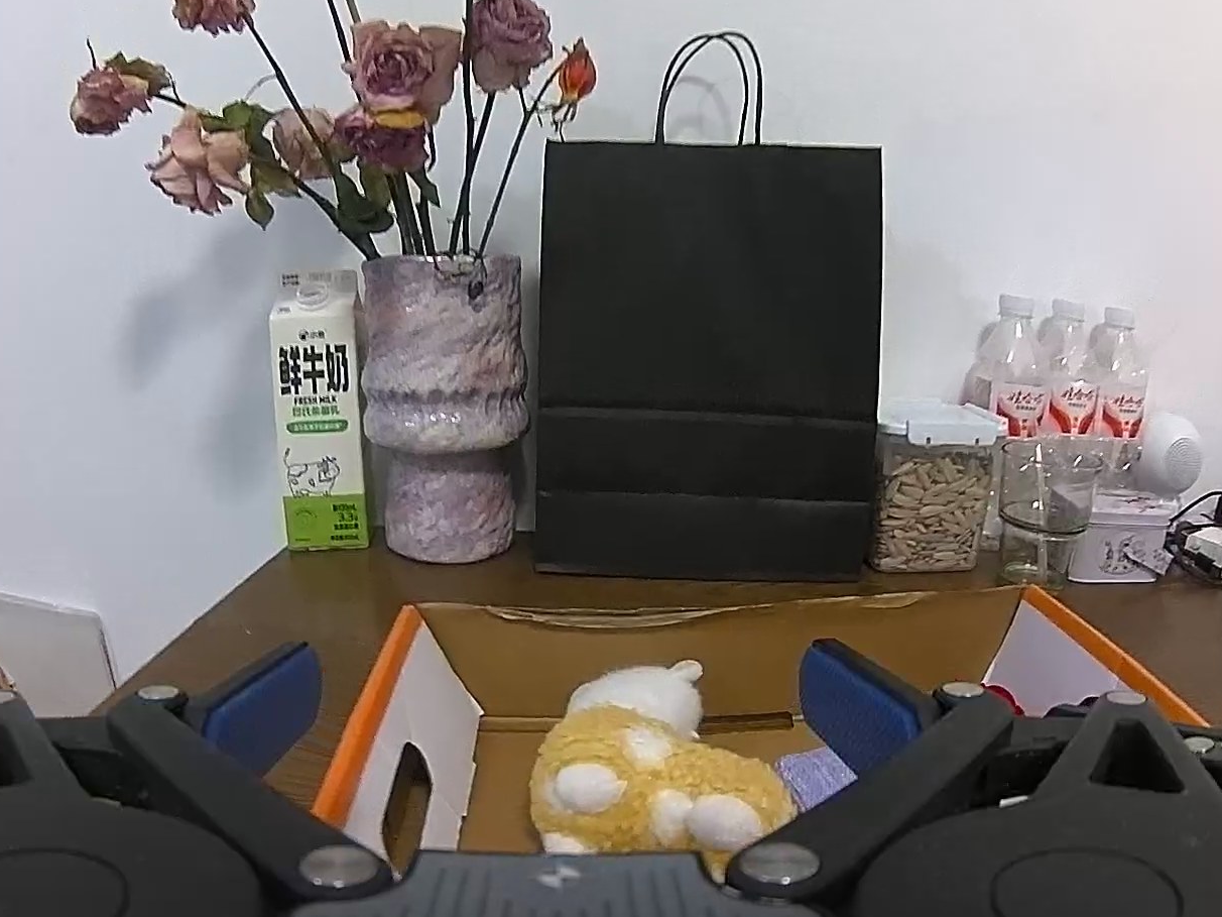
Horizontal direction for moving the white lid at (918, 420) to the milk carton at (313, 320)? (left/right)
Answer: left
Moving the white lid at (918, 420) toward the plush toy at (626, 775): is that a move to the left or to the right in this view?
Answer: left
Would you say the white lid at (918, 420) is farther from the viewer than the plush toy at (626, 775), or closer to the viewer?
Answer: farther
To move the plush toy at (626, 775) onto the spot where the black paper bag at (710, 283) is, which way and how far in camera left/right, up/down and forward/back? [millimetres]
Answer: right by 83 millimeters, up by 240 millimeters and forward by 271 millimeters
